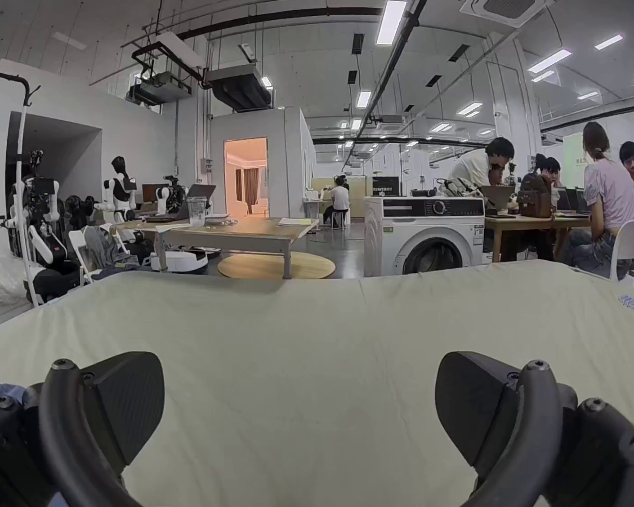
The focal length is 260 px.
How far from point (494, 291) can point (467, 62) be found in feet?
28.093

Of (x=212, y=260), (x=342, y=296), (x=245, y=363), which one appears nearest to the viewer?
(x=245, y=363)

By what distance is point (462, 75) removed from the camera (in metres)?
5.247

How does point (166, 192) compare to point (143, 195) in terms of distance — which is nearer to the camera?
point (166, 192)

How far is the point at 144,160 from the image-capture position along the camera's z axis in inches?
168.51

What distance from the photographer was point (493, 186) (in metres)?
1.427

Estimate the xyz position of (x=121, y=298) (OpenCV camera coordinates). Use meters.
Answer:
(-0.597, 0.153, 0.632)

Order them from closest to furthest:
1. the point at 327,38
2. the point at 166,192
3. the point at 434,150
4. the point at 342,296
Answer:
1. the point at 342,296
2. the point at 166,192
3. the point at 327,38
4. the point at 434,150

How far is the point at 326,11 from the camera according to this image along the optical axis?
2601mm

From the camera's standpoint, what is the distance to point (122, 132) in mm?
3602

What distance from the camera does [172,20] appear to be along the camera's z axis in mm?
3059

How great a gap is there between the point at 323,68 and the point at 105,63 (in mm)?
6193

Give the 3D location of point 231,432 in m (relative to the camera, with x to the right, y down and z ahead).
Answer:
(-0.102, 0.229, 0.264)

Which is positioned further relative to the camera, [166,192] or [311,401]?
[166,192]

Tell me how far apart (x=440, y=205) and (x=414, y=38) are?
6853 millimetres

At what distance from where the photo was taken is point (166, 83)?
12.359 feet

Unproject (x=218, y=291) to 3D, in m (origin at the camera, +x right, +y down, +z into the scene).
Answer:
(-0.312, 0.126, 0.774)

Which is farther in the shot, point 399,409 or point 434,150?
point 434,150

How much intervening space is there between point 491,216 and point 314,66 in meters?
7.497

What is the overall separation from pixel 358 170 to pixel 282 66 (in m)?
3.951

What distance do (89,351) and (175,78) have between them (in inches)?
226.04

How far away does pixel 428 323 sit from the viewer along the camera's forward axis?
1.802 feet

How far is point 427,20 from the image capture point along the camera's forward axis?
4.019 meters
